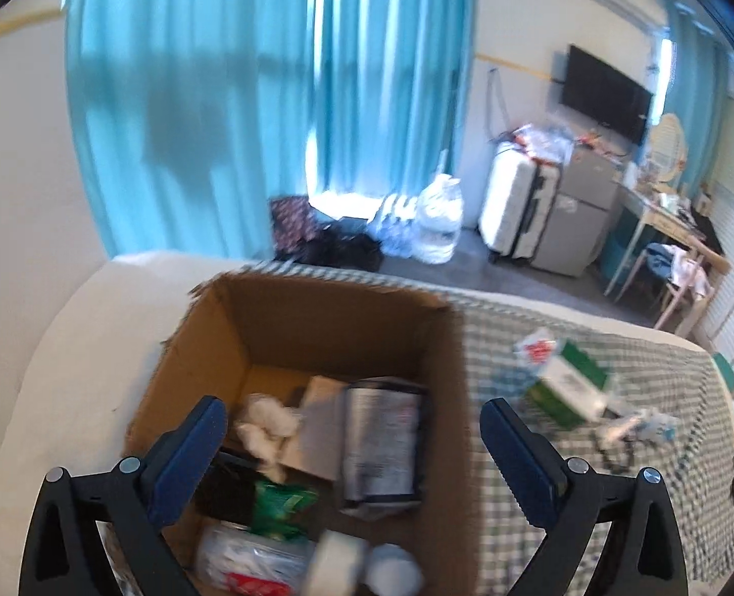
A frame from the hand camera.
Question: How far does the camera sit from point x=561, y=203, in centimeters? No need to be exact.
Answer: 140 centimeters

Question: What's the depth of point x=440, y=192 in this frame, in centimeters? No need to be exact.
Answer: 142 centimeters

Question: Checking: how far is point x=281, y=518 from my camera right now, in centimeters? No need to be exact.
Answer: 21 centimeters

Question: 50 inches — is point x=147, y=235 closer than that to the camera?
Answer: Yes

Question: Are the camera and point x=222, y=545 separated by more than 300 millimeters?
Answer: No

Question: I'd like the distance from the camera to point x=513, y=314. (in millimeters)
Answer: 425 millimeters

